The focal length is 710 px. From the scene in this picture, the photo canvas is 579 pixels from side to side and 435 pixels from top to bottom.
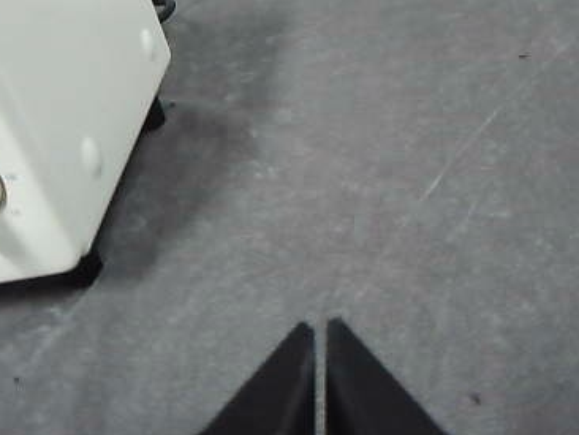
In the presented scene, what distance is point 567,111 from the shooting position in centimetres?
36.3

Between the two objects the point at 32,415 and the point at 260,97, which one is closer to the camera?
the point at 32,415

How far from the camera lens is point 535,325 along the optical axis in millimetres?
262

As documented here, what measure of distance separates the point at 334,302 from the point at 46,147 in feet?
0.432

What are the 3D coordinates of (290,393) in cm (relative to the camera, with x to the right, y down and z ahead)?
(0.0, 2.3, 9.6)

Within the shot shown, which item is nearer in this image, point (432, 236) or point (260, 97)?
point (432, 236)

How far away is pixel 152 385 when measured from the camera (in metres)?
0.285

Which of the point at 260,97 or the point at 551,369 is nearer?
the point at 551,369

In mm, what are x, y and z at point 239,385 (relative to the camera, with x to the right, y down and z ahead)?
(-19, 63, 274)

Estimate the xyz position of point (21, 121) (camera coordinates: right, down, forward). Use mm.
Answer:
(-101, -37, 272)

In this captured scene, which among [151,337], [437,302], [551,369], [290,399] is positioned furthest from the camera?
[151,337]

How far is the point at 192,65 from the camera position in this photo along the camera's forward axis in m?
0.521

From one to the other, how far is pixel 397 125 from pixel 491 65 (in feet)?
0.258

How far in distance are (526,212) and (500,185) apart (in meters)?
0.024

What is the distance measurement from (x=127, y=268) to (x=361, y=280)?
0.382 feet

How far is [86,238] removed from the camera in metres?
0.310

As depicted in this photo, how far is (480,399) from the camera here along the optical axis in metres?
0.244

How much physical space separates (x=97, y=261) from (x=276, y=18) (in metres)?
0.287

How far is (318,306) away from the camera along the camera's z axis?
0.297 metres

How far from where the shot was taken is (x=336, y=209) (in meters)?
0.345

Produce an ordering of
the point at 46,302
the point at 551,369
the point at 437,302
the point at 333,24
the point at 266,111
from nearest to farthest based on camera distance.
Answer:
1. the point at 551,369
2. the point at 437,302
3. the point at 46,302
4. the point at 266,111
5. the point at 333,24

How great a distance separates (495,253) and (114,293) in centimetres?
17.1

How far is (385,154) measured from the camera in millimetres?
372
